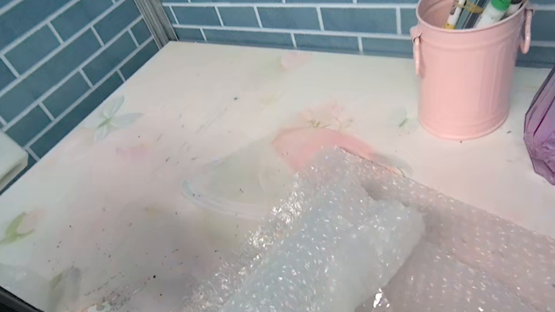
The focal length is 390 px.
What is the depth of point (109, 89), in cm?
76.8
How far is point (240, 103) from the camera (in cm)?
57.7
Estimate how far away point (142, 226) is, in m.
0.468
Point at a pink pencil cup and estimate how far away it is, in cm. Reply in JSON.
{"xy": [465, 62], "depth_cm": 34.7}
